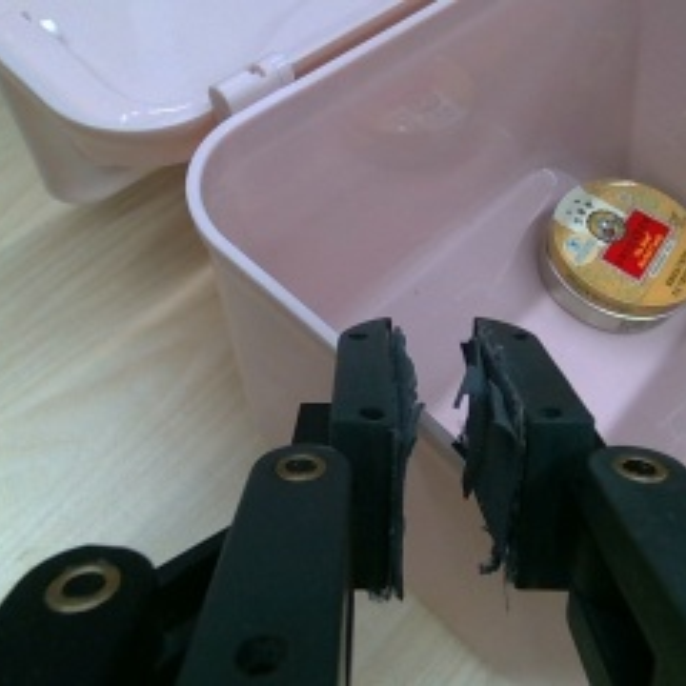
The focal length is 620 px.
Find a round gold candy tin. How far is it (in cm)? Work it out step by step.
Position in the image: (627, 247)
Edge pixels: (564, 198), (675, 309)
Apparent span = sqrt((675 - 564)**2 + (309 - 198)**2) = 157 px
Actual span ~ 6.7 cm
Distance = focal length * actual span / apparent span = 620 * 6.7 / 157 = 26.5 cm
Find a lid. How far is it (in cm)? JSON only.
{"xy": [121, 61], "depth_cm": 19.0}
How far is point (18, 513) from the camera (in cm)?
21.6
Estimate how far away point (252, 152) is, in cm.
14.9
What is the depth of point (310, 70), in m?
0.156
